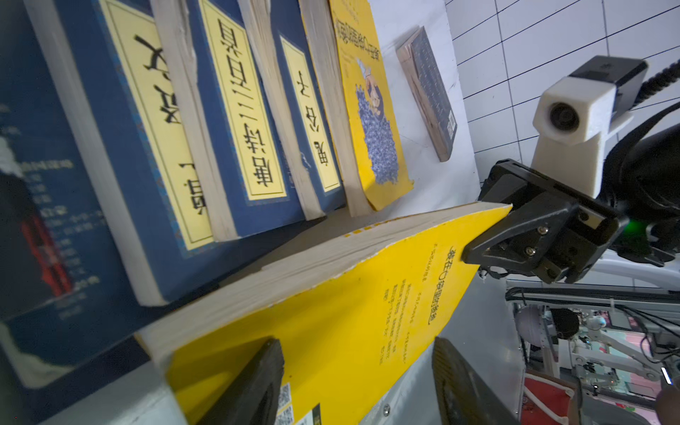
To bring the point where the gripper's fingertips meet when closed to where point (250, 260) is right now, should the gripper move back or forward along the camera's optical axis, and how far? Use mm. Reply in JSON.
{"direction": "forward", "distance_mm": 21}

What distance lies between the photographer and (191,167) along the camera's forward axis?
0.096m

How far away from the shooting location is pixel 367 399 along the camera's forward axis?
167 mm

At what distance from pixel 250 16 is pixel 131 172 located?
0.097 meters

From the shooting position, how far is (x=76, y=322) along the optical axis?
2.76 inches

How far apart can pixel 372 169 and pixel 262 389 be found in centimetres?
15.9

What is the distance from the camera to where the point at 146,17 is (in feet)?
0.297

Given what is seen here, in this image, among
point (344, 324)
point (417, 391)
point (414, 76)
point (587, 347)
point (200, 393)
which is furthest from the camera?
point (587, 347)

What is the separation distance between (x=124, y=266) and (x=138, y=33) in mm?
79

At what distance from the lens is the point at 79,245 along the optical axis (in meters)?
0.072

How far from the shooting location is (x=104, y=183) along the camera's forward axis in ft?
0.249

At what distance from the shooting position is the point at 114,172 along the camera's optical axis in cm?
7.7

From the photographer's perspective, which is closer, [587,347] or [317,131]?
[317,131]

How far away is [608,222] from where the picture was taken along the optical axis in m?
0.172

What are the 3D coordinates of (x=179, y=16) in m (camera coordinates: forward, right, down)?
(0.097, -0.070, -0.075)

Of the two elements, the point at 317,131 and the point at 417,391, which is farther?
the point at 417,391

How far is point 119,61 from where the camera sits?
0.270 ft

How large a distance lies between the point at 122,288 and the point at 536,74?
2.493 ft

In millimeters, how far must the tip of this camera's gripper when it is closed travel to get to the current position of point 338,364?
36

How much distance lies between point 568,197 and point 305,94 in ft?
0.688

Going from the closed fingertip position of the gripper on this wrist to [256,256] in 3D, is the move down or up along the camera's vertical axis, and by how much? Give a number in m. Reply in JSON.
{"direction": "up", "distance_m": 0.030}

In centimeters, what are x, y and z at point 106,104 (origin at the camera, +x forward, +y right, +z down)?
(7.8, -8.1, -3.4)

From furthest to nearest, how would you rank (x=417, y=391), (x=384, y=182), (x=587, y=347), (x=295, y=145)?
(x=587, y=347), (x=417, y=391), (x=384, y=182), (x=295, y=145)

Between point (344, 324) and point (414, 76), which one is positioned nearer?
point (344, 324)

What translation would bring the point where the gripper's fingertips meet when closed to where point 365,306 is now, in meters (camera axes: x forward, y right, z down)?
(0.024, 0.007, -0.007)

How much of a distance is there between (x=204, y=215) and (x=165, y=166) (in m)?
0.021

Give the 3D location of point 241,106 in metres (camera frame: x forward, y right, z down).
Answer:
(0.116, -0.054, -0.049)
